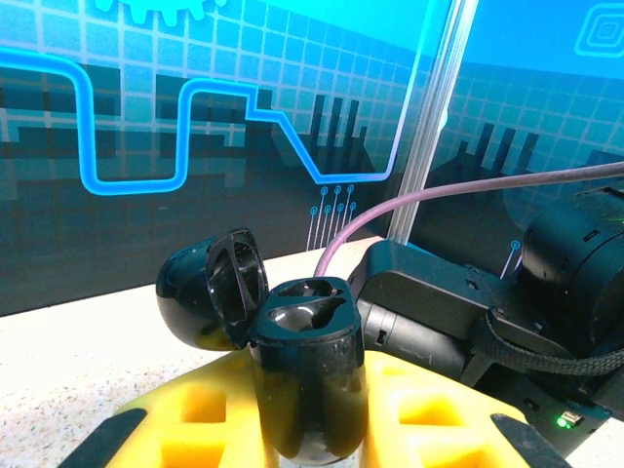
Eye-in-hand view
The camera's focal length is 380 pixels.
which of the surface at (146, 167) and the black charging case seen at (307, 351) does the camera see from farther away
surface at (146, 167)
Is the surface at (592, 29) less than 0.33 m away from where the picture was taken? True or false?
False
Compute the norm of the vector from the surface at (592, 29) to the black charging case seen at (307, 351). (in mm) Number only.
798
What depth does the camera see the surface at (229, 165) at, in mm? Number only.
571
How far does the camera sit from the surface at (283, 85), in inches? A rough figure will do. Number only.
23
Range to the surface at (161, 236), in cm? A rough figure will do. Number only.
54
